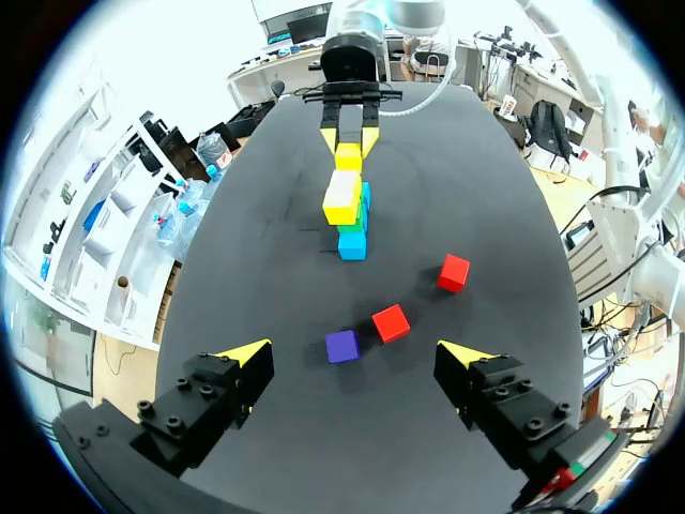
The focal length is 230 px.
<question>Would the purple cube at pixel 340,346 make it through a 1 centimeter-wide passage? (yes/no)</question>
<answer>no</answer>
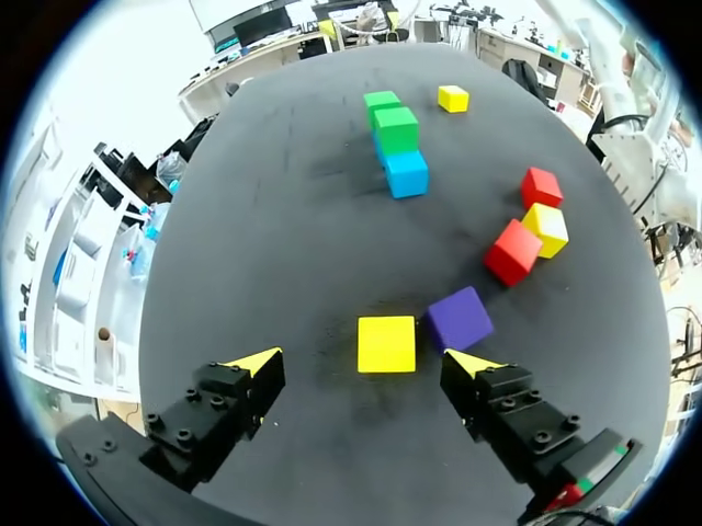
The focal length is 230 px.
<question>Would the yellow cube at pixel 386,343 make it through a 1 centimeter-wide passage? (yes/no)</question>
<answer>no</answer>
